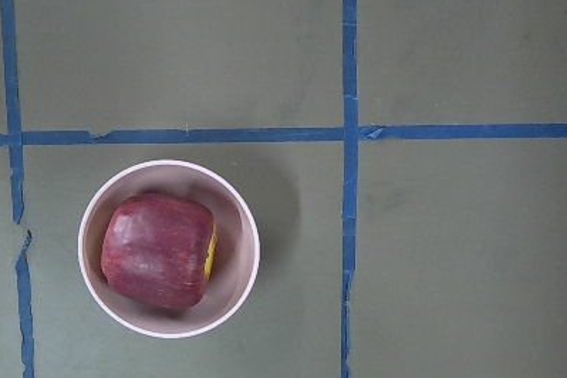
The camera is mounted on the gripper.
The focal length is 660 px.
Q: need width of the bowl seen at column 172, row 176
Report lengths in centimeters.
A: 12.0
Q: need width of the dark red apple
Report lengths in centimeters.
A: 7.0
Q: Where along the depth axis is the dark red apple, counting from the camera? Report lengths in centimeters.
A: 42.5
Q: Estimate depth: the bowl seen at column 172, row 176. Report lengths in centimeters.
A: 45.9
